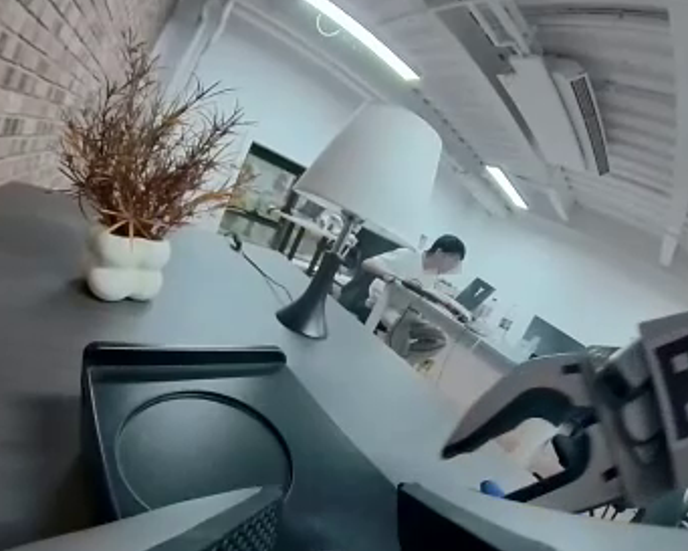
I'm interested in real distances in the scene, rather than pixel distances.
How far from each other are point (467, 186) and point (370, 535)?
4.779 metres

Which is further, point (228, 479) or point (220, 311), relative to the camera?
point (220, 311)

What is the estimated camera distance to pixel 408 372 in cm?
54.0

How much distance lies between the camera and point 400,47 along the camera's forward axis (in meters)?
2.654

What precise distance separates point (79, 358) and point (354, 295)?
6.610ft

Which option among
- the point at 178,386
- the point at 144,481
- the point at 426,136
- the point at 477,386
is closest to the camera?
the point at 144,481

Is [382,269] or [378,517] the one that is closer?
[378,517]

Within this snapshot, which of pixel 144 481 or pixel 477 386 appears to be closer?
pixel 144 481

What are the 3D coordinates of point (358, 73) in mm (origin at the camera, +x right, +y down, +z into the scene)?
(153, -2113, 2969)

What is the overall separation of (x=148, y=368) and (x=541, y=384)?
0.241 metres

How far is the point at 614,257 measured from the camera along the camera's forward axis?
336.5cm

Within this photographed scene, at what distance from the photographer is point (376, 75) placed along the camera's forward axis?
3.066m

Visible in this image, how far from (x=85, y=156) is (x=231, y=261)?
43.8 cm

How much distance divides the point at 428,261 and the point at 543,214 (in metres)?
3.250

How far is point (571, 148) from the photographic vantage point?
250.3cm

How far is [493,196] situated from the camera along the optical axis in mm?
4416

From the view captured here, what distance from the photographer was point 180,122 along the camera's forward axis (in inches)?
9.97

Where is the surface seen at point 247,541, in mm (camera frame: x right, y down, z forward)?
(-30, 80, 68)

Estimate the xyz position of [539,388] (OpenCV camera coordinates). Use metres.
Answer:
(0.129, 0.070, 0.171)

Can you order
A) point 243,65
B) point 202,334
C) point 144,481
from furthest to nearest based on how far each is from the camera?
point 243,65 > point 202,334 > point 144,481

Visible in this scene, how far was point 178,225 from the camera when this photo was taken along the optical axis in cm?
33.5

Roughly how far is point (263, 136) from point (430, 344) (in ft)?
8.971

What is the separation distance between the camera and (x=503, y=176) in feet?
12.264
